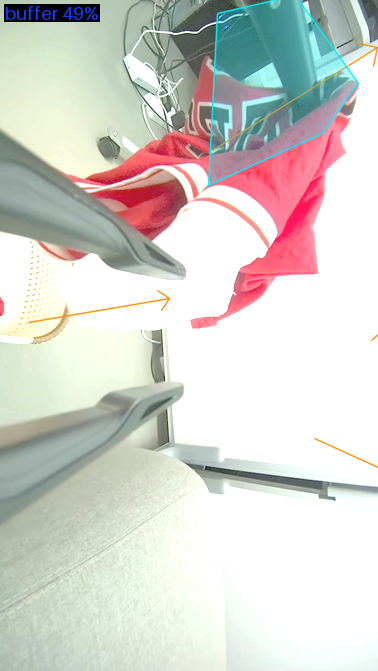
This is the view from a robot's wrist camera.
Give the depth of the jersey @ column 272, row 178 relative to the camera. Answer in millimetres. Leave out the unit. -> 128
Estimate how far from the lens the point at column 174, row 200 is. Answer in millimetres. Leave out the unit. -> 149
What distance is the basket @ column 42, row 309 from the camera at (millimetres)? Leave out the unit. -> 471
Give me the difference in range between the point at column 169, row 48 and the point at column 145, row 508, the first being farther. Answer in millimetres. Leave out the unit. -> 939
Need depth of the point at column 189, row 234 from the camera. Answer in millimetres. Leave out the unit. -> 132
